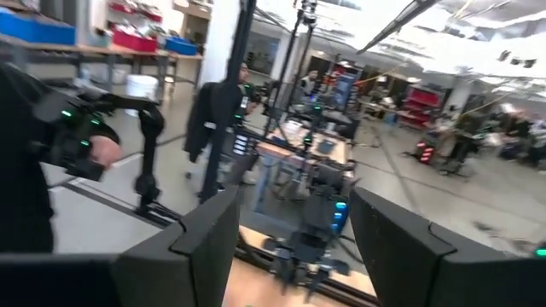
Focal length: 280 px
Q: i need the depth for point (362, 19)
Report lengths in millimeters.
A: approximately 4237 millimeters
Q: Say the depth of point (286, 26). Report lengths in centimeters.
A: approximately 499.1 centimeters
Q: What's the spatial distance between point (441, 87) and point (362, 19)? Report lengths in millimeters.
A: approximately 2334 millimeters
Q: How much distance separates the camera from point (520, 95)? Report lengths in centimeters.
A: approximately 475.2 centimeters
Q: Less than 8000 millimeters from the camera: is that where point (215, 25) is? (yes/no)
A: yes
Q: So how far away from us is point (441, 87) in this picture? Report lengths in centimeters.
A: approximately 533.1 centimeters
